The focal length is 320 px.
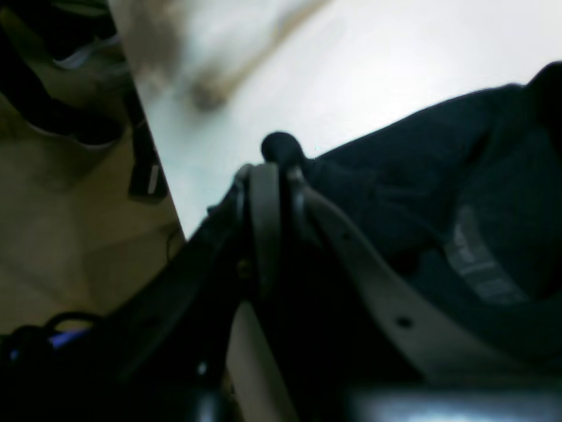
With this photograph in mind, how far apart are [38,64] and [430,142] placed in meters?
1.369

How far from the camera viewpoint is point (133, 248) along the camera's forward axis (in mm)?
974

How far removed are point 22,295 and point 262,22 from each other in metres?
1.123

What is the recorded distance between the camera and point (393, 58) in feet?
0.699

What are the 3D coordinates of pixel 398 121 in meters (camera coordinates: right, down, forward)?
(0.073, -0.055, 0.199)

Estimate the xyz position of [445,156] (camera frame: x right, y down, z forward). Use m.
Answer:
(0.096, -0.032, 0.187)

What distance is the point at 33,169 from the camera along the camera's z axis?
1027 mm

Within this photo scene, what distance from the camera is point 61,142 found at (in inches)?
41.16

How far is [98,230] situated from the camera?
3.234 feet

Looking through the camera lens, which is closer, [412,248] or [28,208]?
[412,248]

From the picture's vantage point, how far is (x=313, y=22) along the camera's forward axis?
219 millimetres

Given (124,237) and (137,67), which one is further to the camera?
(124,237)

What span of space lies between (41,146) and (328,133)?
3.887 feet

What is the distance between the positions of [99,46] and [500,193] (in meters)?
1.249

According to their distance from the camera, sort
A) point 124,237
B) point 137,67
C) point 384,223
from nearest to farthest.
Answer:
1. point 384,223
2. point 137,67
3. point 124,237

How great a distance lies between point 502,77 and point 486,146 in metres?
0.060

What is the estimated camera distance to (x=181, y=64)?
0.221 m

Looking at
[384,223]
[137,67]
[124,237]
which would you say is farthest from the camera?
[124,237]

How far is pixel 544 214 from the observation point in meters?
0.173

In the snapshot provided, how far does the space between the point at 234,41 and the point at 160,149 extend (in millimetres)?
90

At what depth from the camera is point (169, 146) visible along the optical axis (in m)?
0.212

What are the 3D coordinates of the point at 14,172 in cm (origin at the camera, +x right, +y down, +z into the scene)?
(-86.5, -12.6, 102.7)

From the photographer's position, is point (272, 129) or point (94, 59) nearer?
point (272, 129)
